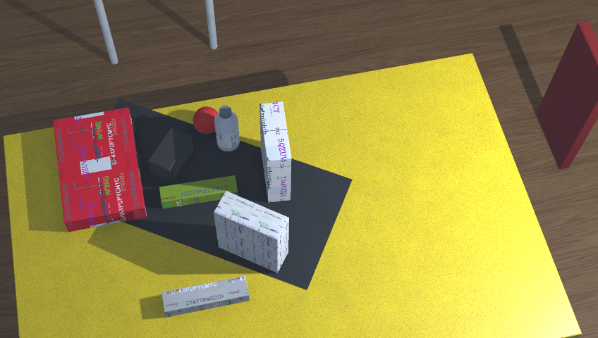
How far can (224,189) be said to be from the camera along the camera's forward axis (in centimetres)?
219.2

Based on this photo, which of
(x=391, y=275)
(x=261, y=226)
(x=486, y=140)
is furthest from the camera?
(x=486, y=140)

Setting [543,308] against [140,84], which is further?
[140,84]

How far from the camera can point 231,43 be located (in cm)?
346.7

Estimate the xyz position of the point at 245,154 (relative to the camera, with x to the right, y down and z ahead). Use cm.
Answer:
(-13.5, -3.7, 228.2)

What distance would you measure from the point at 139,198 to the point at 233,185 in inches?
8.88

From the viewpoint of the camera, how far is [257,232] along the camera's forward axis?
197.7 centimetres

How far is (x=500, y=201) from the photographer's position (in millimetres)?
2231

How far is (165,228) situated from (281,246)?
1.037ft

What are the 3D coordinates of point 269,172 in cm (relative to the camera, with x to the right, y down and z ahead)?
(-6.8, 0.9, 208.4)

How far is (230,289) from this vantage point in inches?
81.36

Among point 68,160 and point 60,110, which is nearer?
point 68,160

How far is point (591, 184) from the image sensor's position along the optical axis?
3195 millimetres

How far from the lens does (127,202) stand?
2.15 metres

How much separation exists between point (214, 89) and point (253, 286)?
1392mm

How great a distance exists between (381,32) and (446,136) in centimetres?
126.7

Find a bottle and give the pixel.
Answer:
[226, 129]

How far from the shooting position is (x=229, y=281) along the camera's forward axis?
6.813ft
